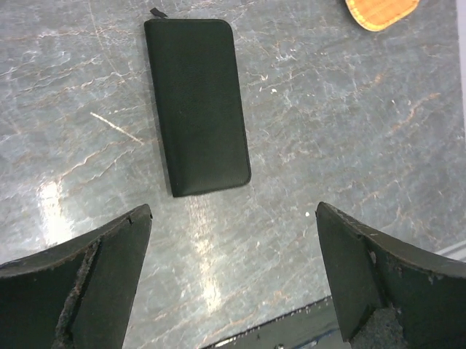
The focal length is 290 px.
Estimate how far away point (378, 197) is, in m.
0.532
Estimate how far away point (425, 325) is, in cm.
6.5
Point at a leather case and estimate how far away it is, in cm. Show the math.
Pixel: (191, 51)
Edge pixels: (186, 20), (213, 191)
Size in pixels = √((213 − 186)² + (191 − 20)²) = 173 px
Actual size ≈ 21.6 cm
Distance = focal length × actual size / size in pixels = 290 × 21.6 / 173 = 36.2 cm
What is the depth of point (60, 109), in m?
0.322
